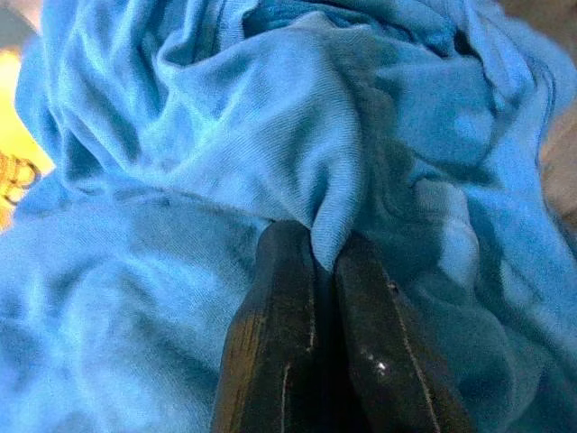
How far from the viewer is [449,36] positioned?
5.78 inches

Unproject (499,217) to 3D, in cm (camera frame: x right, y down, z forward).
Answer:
(6.8, 0.1, 11.9)

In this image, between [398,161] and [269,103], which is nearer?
[269,103]

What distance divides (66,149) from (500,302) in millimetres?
151

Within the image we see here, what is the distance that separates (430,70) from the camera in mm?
132

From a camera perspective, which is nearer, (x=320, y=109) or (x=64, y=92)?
(x=320, y=109)

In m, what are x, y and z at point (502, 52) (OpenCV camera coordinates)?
(0.081, -0.063, 0.141)

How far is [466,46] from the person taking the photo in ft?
0.48

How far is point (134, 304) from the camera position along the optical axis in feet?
0.33

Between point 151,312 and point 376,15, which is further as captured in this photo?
point 376,15

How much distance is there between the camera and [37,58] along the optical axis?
14.3cm

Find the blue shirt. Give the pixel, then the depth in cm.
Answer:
(271,162), 8.8 cm

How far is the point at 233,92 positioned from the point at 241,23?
3.1 cm

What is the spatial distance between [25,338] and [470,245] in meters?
0.14

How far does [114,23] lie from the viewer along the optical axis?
12.3 cm

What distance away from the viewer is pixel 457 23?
0.15 m

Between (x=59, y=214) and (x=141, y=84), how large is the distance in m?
0.05

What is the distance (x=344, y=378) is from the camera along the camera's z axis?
0.07m
